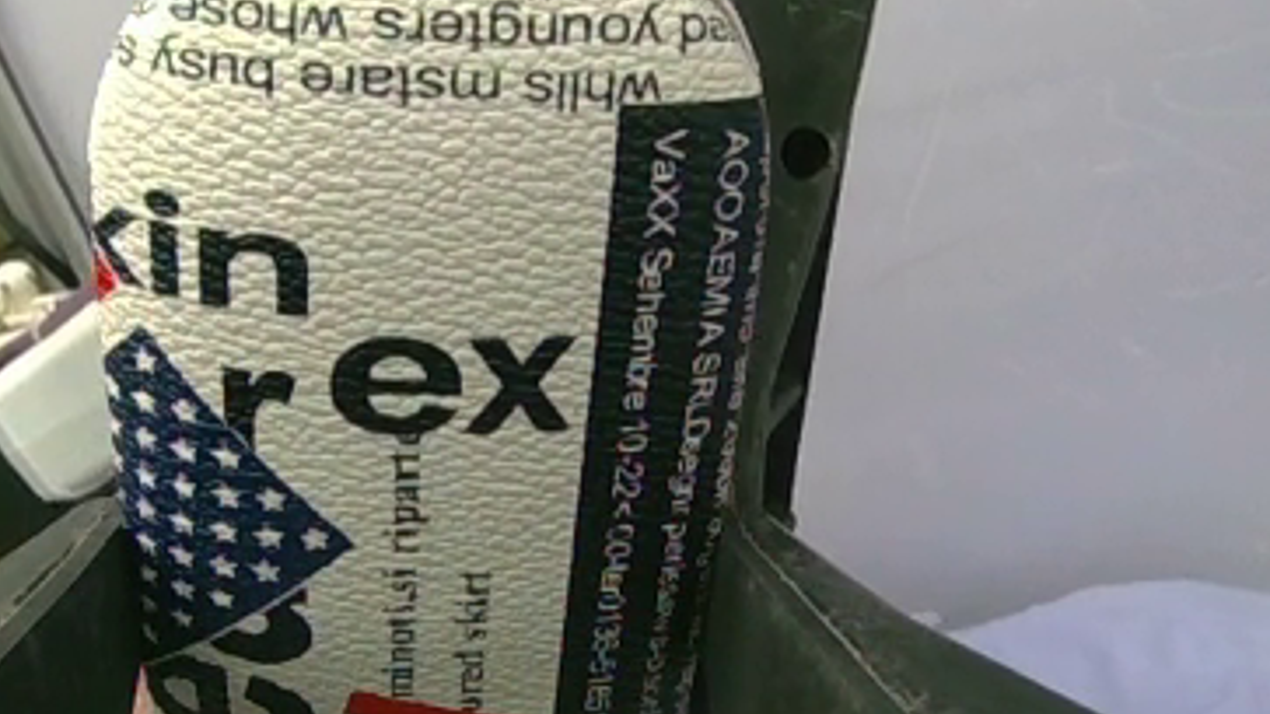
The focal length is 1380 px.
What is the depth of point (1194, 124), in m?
0.63
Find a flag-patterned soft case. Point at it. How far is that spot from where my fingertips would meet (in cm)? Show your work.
Where the fingertips would meet: pixel (422, 538), depth ≈ 14.9 cm
Flag-patterned soft case: pixel (428, 148), depth ≈ 11.1 cm
Forward = object depth - fingertip depth = 11.1 - 14.9 = -3.8 cm
Right of the fingertips ≈ 0.1 cm
Down from the fingertips ≈ -3.6 cm
Distance = √(forward² + right² + down²) = √((-3.8)² + 0.1² + (-3.6)²) = 5.2 cm
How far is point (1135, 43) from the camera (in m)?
0.62
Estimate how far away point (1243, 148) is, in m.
0.64
